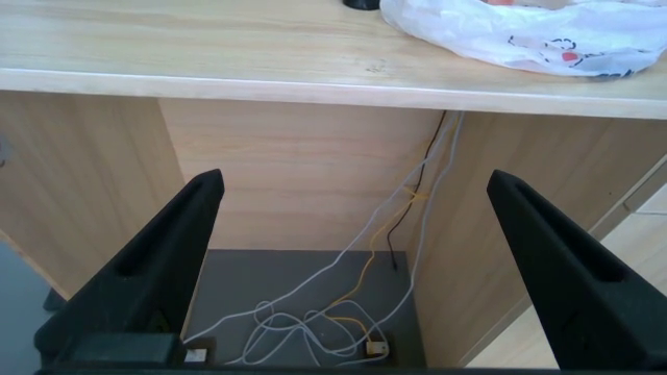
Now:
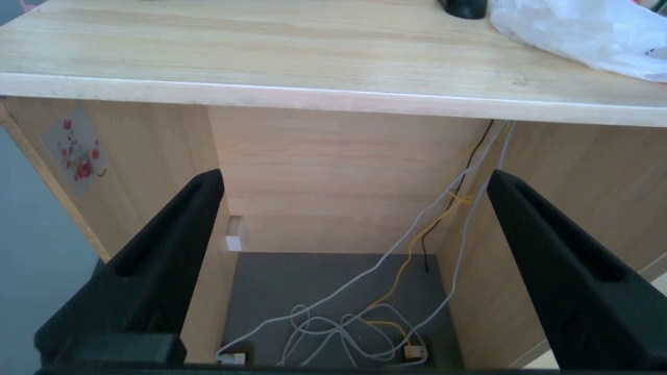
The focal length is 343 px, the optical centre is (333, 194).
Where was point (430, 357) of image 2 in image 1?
[392, 353]
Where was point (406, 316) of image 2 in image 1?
[370, 312]
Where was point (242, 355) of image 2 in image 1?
[203, 351]
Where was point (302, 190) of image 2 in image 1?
[262, 186]
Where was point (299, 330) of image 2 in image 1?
[262, 326]
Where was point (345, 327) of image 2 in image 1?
[308, 323]
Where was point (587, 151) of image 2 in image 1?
[518, 144]
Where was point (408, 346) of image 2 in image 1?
[369, 342]
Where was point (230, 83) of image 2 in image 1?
[62, 71]
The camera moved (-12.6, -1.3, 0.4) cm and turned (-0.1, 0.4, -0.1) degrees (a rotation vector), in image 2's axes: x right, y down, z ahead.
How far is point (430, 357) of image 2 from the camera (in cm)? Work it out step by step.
In image 1: (392, 353)
Lens distortion: small
With the camera's turn undone = (392, 353) rotated by (0.1, -0.4, 0.1) degrees = (389, 352)
Shift in x = 389 - 430 = -41 px
Pixels from centre = 389 - 333 = 56 px
Depth = (focal length · move right - pixels from centre · move ahead) / shift = (343 · (-12.6) - 56 · 0.4) / (-41) = (-4321.8 - 22.4) / (-41) = -4344.2 / (-41) = 106.0 cm
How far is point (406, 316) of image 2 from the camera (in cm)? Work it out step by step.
In image 1: (370, 312)
Lens distortion: small
With the camera's turn undone = (370, 312) rotated by (0.1, -0.4, 0.1) degrees = (367, 311)
Shift in x = 367 - 406 = -39 px
Pixels from centre = 367 - 333 = 34 px
Depth = (focal length · move right - pixels from centre · move ahead) / shift = (343 · (-12.6) - 34 · 0.4) / (-39) = (-4321.8 - 13.6) / (-39) = -4335.4 / (-39) = 111.2 cm
